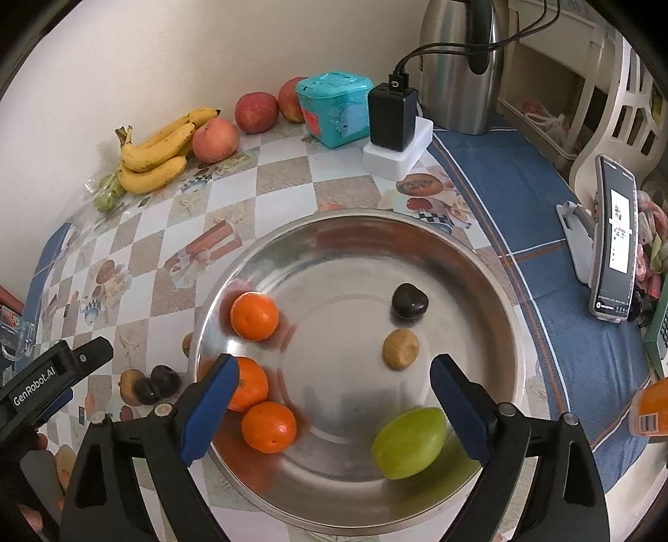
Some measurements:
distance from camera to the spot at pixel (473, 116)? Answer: ~10.7 in.
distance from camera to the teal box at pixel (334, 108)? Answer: ~9.6 in.
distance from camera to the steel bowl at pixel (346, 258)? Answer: ~8.5 in.
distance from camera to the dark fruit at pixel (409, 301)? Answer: ~6.9 in.
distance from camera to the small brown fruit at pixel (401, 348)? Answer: ~6.2 in.
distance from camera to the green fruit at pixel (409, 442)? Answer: ~4.8 in.
